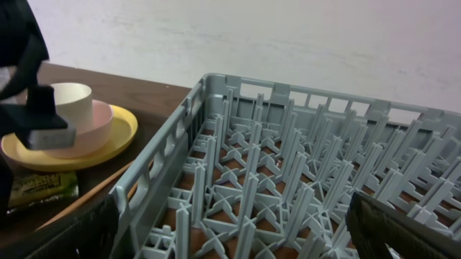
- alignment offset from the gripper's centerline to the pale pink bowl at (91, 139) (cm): 19.9 left, 8.3 down
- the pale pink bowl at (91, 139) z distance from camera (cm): 33.6
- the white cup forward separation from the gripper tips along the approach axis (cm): 26.1
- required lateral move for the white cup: left
